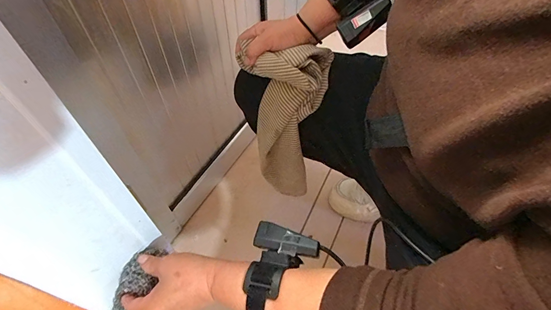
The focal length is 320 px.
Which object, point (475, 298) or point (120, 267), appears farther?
point (120, 267)

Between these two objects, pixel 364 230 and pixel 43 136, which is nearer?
pixel 43 136

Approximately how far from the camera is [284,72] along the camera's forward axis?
0.441 meters

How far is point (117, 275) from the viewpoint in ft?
1.164

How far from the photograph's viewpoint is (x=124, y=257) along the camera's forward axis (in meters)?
0.355

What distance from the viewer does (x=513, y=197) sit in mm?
211

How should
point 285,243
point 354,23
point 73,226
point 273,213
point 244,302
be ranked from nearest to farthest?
point 73,226, point 244,302, point 285,243, point 354,23, point 273,213

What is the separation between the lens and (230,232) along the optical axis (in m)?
0.713

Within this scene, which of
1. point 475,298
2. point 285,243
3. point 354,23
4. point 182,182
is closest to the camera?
point 475,298

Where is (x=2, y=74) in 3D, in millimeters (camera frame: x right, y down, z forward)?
(-157, -47, 173)

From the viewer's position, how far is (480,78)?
19.0 cm

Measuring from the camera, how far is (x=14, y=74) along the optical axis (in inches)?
7.02

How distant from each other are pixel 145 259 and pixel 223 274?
0.113 m

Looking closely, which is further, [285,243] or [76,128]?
[285,243]

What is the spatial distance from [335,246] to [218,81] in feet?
1.402

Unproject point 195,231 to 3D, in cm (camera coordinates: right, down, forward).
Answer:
(-18.3, 17.2, 70.3)

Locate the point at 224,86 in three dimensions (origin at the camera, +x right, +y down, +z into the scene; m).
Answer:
(-0.104, -0.137, 0.629)

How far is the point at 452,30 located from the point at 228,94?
497 mm

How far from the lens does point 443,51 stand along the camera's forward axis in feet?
0.706

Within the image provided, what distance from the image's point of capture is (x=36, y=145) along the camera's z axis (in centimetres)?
20.6

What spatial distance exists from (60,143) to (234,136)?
1.775 ft

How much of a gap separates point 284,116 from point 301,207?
334 millimetres

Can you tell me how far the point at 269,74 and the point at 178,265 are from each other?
28.2 cm
